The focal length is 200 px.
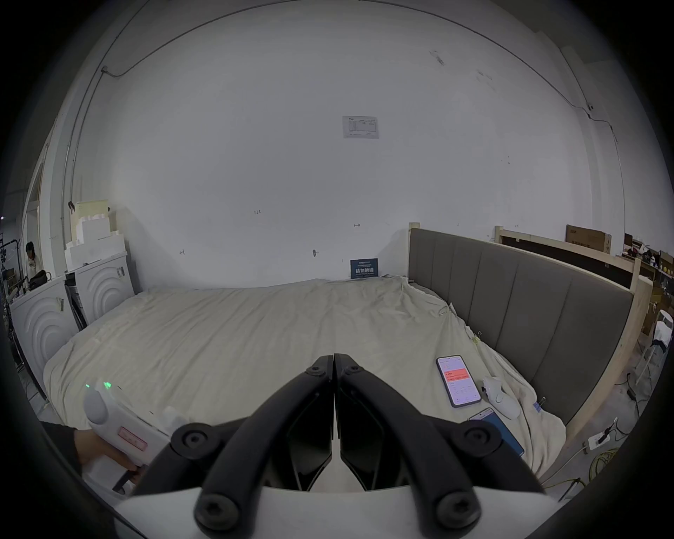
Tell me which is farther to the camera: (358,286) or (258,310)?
(358,286)

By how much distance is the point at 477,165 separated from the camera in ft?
3.644

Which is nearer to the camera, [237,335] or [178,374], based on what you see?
[178,374]

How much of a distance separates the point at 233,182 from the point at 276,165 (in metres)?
0.292

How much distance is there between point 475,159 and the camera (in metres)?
1.097

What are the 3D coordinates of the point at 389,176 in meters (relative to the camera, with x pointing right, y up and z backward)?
(0.325, 0.582, -1.123)

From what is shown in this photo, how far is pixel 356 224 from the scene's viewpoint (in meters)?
1.191

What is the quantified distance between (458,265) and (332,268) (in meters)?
0.767

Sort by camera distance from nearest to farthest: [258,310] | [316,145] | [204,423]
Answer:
[204,423]
[258,310]
[316,145]

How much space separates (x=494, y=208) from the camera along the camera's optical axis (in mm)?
1202

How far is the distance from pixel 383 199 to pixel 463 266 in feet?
2.334

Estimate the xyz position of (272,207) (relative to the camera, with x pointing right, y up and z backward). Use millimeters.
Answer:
(-389, 376, -1128)

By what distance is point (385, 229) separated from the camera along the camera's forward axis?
1.209 metres

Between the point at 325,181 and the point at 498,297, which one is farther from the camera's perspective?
the point at 325,181

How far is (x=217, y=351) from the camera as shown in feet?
1.782

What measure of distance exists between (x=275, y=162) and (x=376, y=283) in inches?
36.85

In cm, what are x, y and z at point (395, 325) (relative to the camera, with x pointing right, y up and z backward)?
(20.1, -19.2, -66.0)

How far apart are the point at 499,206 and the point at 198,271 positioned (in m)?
2.323

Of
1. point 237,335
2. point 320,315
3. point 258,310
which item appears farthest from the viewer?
point 258,310

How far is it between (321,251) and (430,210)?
0.769 m

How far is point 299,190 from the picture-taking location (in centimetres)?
111.3

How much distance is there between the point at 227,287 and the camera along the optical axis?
123.0cm

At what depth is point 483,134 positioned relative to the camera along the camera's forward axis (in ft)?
3.399
